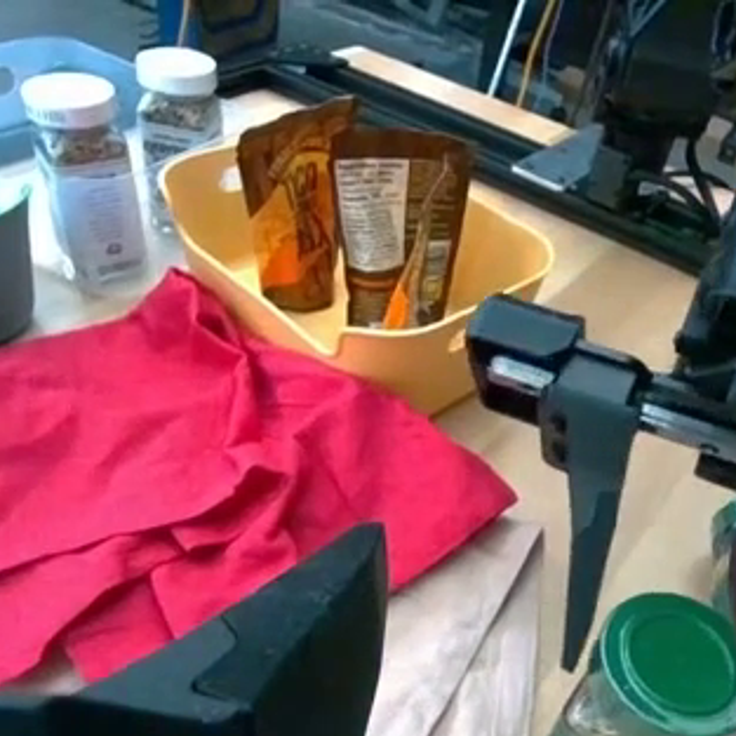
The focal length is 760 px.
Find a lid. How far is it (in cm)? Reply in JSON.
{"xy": [67, 97], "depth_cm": 40.1}
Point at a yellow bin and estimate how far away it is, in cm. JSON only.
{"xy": [410, 360], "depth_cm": 36.3}
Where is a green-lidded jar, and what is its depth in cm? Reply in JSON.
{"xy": [661, 701], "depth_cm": 20.0}
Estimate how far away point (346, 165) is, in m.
0.398
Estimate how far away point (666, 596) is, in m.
0.223
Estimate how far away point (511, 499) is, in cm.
35.1
